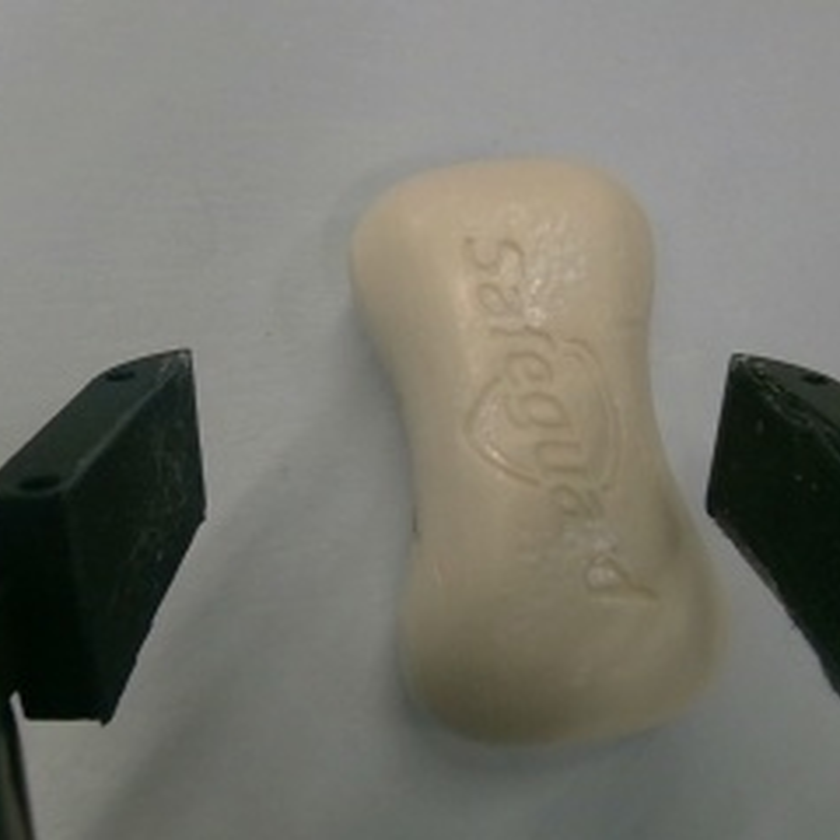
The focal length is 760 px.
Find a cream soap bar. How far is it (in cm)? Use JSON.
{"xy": [561, 621], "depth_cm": 10.8}
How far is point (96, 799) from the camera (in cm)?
12.8
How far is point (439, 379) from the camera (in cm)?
11.7
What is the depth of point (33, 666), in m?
0.076
